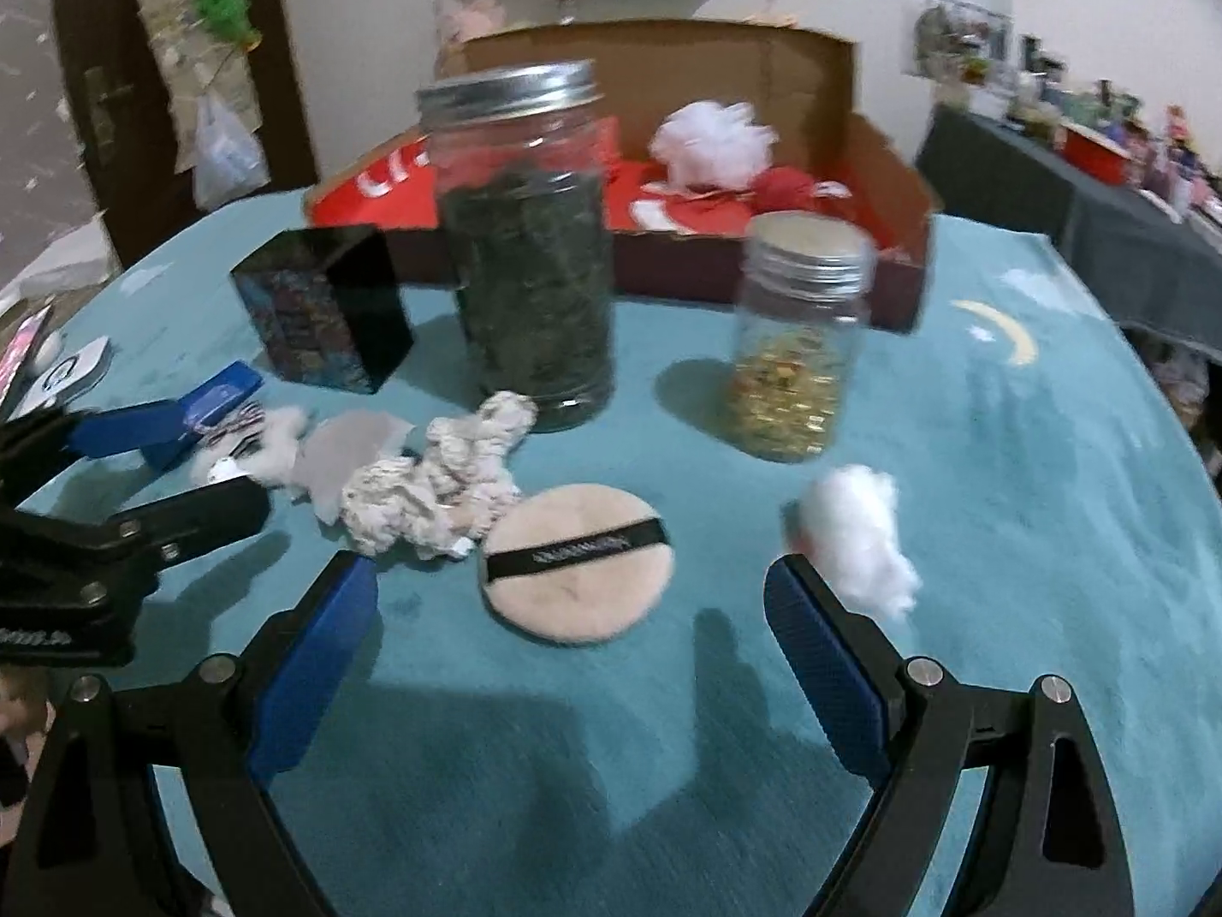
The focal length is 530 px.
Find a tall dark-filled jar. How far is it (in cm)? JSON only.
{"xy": [512, 136], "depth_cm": 13.0}
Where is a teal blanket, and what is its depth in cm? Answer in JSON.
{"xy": [502, 805], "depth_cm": 10.2}
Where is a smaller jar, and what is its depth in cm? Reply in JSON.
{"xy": [807, 268], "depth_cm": 13.4}
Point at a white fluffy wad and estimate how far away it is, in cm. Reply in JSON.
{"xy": [707, 144], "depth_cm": 34.7}
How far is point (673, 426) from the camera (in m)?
0.20
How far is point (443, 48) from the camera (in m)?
1.13
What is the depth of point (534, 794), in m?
0.10
